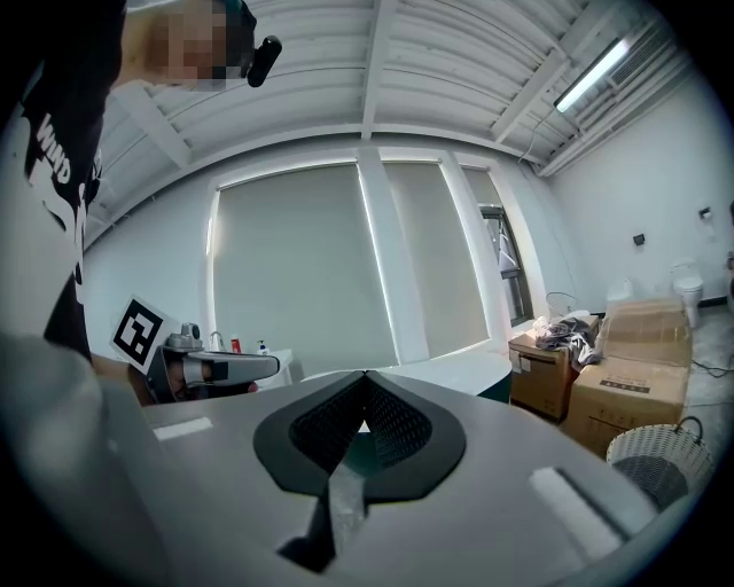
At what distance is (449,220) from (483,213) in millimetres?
648

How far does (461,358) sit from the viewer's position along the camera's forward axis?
1.192 metres

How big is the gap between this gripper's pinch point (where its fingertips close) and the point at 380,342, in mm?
1347

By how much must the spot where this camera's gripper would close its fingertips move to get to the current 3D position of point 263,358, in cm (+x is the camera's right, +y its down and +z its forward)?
(-10.8, 2.2, 5.9)

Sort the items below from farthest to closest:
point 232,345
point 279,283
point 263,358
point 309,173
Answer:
point 309,173 > point 279,283 > point 232,345 > point 263,358

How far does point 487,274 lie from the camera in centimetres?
145.9

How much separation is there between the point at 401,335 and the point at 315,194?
1.488 metres

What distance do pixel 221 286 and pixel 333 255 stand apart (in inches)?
41.98

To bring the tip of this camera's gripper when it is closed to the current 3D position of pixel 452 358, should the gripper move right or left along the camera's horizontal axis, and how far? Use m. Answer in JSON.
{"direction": "right", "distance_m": 0.655}

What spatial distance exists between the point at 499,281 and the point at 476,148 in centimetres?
176.2

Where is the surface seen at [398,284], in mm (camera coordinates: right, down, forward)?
(235, -36, 1335)

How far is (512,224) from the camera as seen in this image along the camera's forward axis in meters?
1.737

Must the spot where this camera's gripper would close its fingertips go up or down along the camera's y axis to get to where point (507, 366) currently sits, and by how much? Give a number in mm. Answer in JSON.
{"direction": "down", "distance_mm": 394}

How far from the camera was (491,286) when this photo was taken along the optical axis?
1434 mm

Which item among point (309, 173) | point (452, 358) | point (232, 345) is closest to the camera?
point (232, 345)

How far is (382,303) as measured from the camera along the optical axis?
1440 millimetres

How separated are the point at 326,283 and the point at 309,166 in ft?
4.116

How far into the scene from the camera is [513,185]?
5.327ft

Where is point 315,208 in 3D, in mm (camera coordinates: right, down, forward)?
(-485, -755, 1482)

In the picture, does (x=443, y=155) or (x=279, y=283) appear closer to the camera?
(x=279, y=283)

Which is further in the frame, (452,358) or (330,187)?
(330,187)

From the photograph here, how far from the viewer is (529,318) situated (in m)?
1.684

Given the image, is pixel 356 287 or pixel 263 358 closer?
pixel 263 358

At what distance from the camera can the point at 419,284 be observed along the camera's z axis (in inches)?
59.12

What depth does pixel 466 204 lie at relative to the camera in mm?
1535

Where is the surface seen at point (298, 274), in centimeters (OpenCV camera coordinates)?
(-58.3, -12.5, 138.8)

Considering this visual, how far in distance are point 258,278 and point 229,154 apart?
132.4 cm
